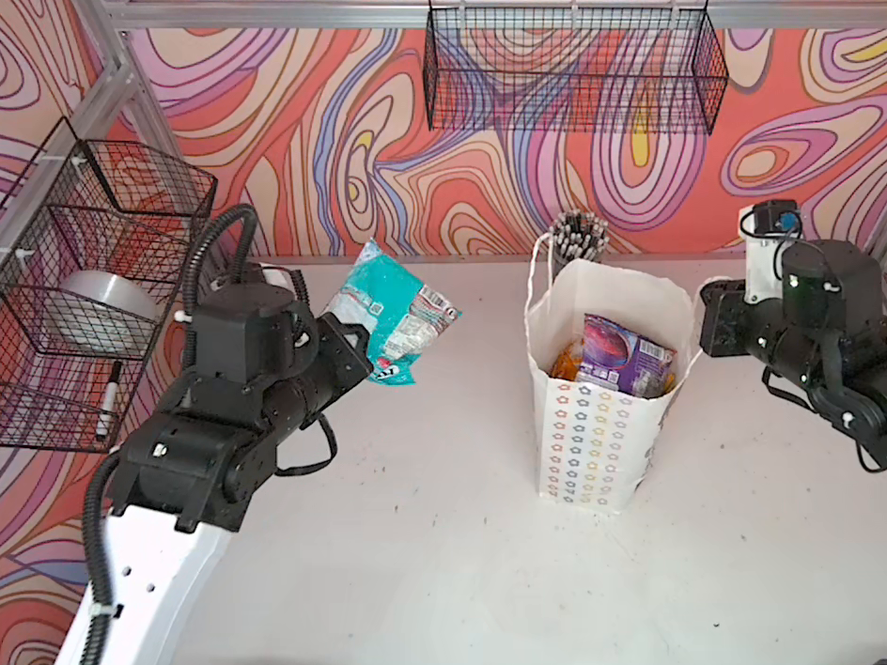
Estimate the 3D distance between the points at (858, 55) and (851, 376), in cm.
68.4
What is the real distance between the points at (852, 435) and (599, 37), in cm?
69.7
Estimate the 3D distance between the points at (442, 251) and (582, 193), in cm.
27.9
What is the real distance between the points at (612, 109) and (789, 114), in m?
0.277
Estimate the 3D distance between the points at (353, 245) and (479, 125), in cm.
33.6
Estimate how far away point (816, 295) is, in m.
0.520
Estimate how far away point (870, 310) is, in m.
0.515
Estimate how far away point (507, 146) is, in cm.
111.6
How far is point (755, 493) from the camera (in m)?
0.950
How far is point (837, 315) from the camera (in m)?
0.514
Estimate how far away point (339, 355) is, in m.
0.597
